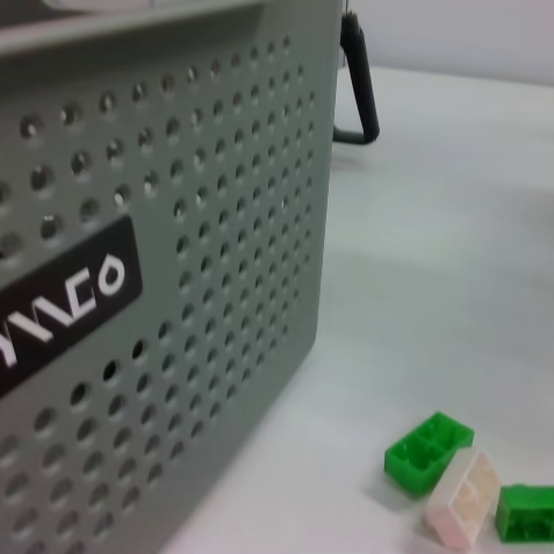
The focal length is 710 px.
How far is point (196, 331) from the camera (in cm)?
19.8
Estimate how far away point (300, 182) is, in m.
0.244
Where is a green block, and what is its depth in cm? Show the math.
Position in the image: (417, 461)
Edges: (410, 433), (446, 467)
Apparent size = √((446 - 410)² + (467 - 433)²) = 50 px
Actual size ≈ 1.7 cm
Depth = focal length × actual size / apparent size = 710 × 1.7 / 50 = 24.1 cm
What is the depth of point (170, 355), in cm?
19.0
